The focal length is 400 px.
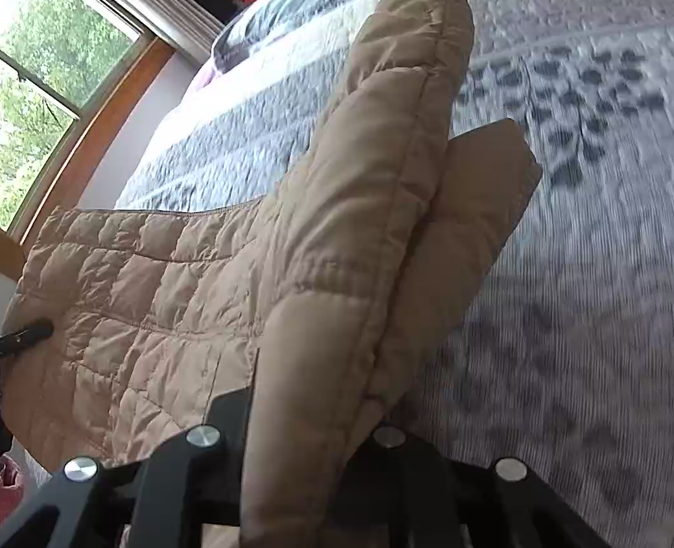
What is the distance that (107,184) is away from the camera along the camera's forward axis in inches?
59.22

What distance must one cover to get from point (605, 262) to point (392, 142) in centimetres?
19.2

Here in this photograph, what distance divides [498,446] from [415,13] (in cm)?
20.7

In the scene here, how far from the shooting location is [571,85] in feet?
0.86

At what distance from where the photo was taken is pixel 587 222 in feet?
0.71

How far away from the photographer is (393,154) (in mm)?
81

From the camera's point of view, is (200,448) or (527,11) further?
(527,11)

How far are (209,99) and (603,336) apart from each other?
865 mm

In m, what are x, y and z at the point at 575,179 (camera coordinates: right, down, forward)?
(0.166, -0.063, 0.234)

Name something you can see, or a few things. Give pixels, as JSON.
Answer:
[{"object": "jacket", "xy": [179, 307]}]

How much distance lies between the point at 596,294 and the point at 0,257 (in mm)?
1726

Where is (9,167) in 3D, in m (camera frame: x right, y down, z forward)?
(-1.391, -0.455, 1.228)

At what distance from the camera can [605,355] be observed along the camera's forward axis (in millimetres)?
179

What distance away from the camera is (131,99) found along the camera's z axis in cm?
161.8

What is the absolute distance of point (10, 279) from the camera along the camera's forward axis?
45.89 inches

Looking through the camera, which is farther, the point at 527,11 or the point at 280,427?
the point at 527,11

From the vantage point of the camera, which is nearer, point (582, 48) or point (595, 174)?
point (595, 174)

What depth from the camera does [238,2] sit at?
6.430ft
